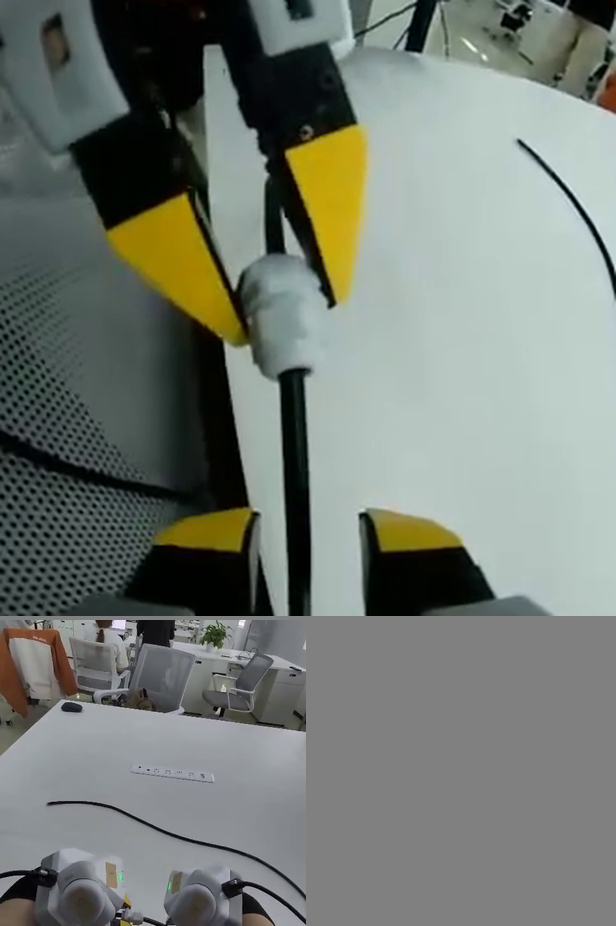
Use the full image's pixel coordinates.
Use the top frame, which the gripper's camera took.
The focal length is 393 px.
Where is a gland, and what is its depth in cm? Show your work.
Location: (274, 311)
Endpoints: (272, 253), (297, 370)
Apparent span = √((297 − 272)² + (370 − 253)²) = 120 px
True span ≈ 3.3 cm
Distance from the camera = focal length × true span ÷ apparent span = 393 × 3.3 ÷ 120 = 10.8 cm
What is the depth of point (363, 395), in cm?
21.7
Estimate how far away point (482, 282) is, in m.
0.270
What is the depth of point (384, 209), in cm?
28.8
